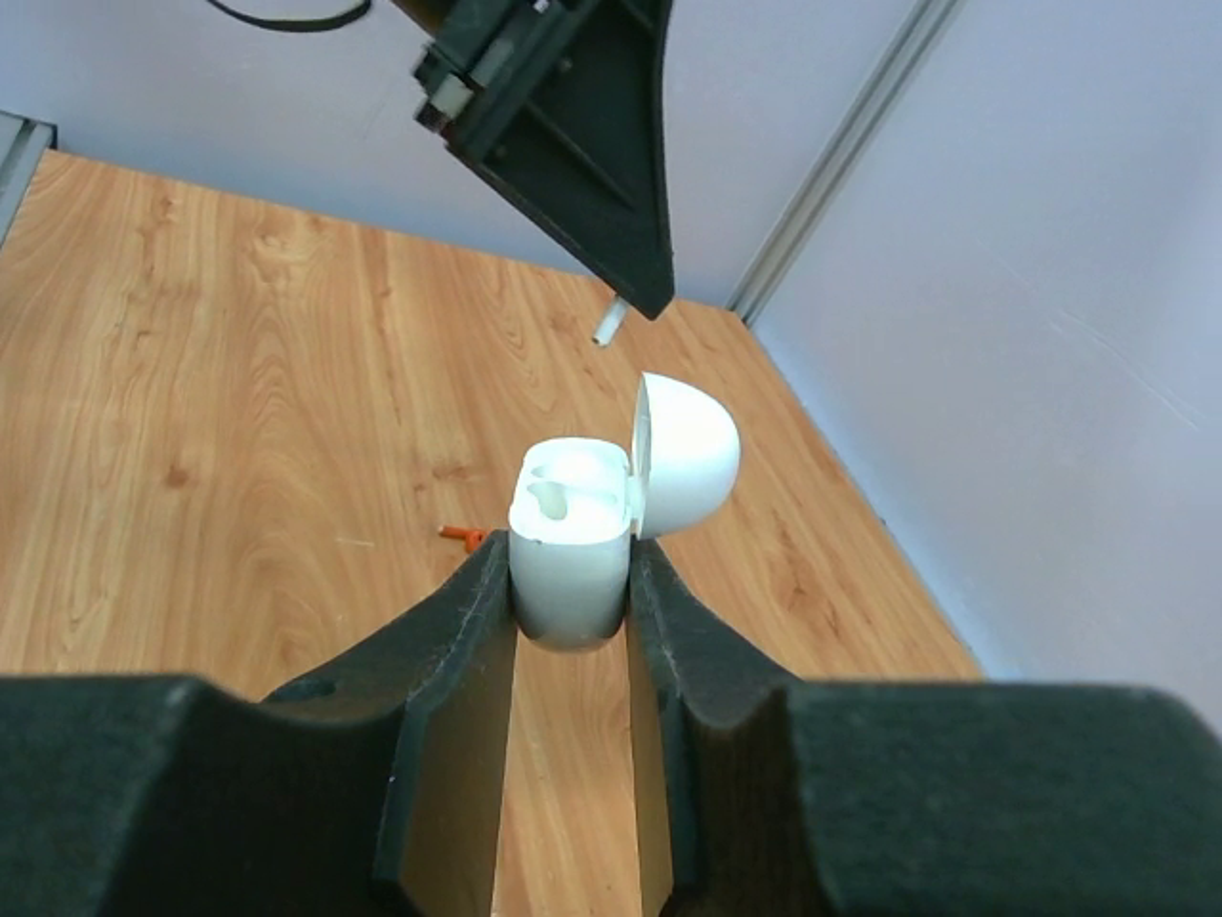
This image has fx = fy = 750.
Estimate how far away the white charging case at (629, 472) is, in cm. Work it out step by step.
Actual size: about 4.9 cm
Edge pixels: (516, 608), (698, 390)
Size in the image = sqrt((698 - 516)^2 + (608 - 390)^2) = 284 px
Distance from the camera = focal length * actual size / size in the image = 750 * 4.9 / 284 = 12.9 cm
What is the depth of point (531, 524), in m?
0.121
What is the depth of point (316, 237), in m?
0.657
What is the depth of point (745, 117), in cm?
78.3
